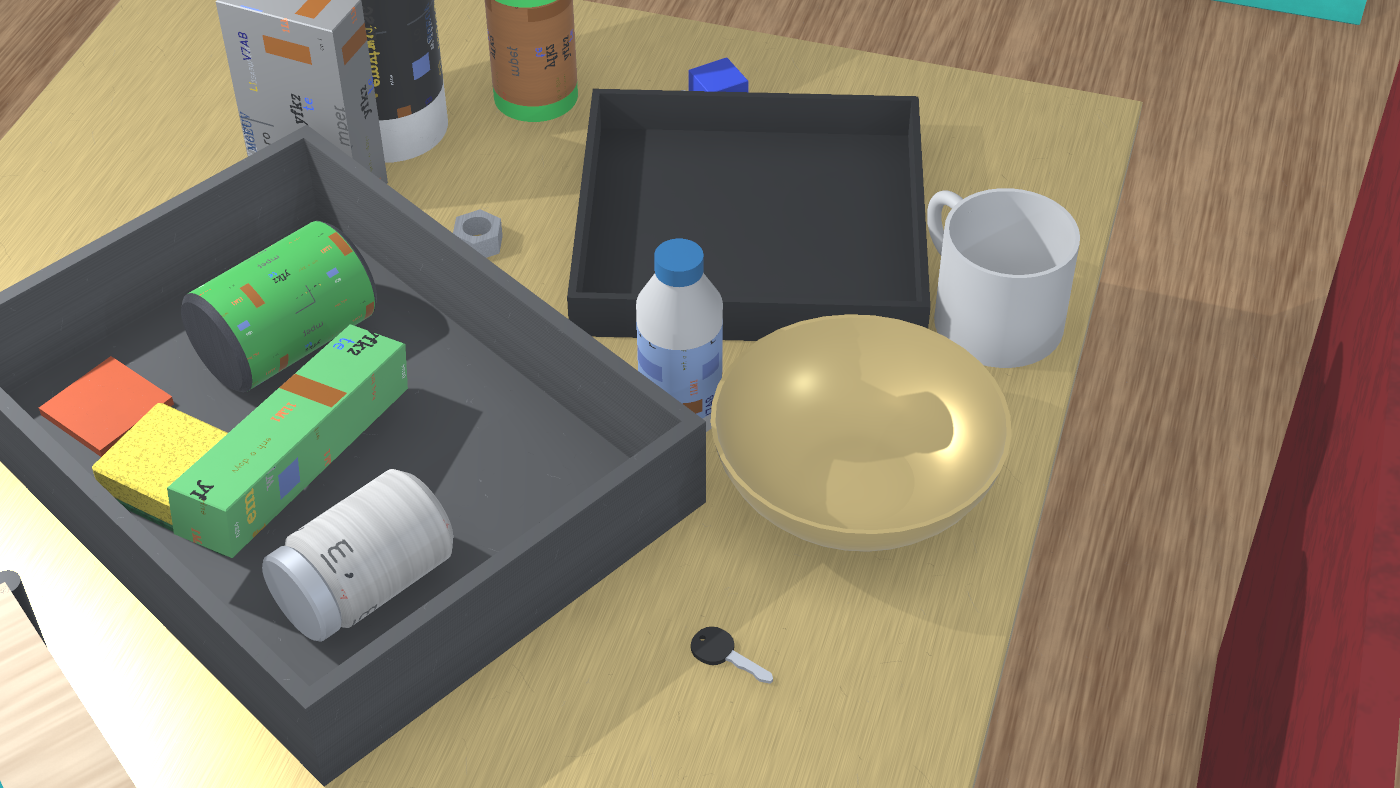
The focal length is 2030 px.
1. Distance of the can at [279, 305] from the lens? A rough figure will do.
roughly 1.3 m
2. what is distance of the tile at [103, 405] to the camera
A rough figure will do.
roughly 1.3 m
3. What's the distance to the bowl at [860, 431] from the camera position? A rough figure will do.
roughly 1.3 m
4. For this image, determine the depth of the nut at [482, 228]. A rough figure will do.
roughly 1.5 m
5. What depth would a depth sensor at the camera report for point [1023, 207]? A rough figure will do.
roughly 1.4 m
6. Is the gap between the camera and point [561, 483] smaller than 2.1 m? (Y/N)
Y
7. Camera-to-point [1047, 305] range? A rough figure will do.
roughly 1.3 m
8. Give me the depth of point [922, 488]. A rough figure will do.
roughly 1.3 m
